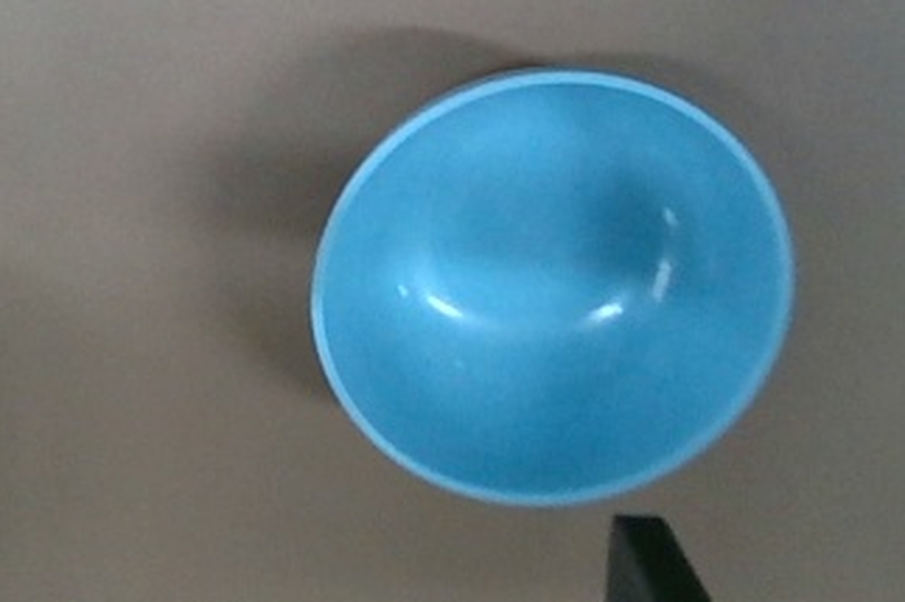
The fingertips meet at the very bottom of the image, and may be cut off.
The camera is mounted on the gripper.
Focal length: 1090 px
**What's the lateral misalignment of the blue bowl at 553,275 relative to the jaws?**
73 millimetres right.

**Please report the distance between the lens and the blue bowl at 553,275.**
About 354 millimetres.

